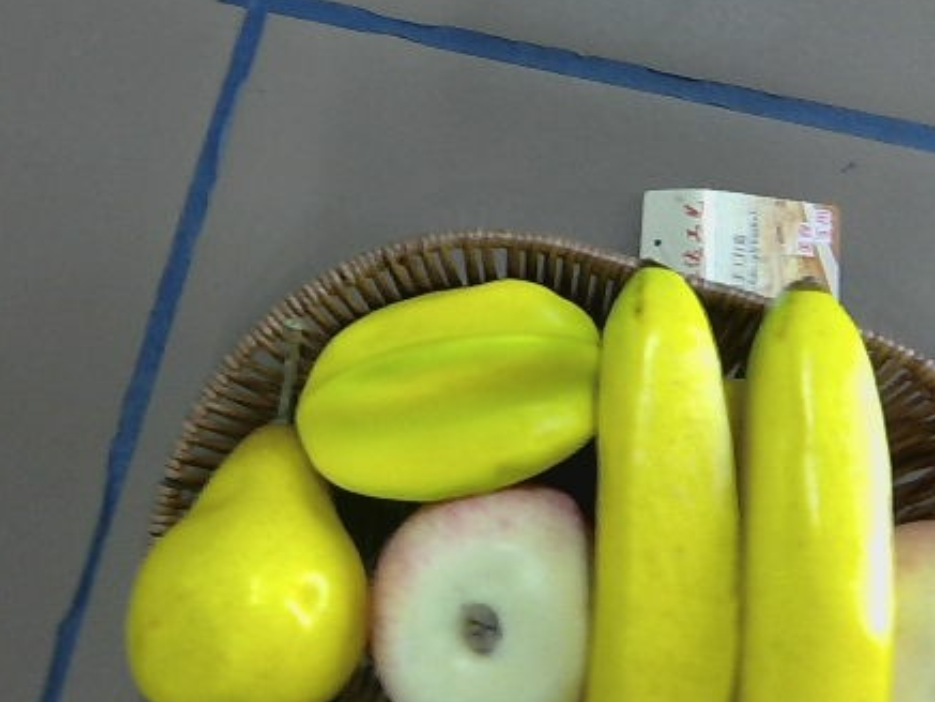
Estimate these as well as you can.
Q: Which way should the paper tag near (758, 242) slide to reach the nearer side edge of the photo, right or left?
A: right
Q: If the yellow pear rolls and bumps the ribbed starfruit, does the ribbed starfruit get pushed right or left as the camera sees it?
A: right
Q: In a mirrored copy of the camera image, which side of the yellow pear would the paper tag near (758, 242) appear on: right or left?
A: left
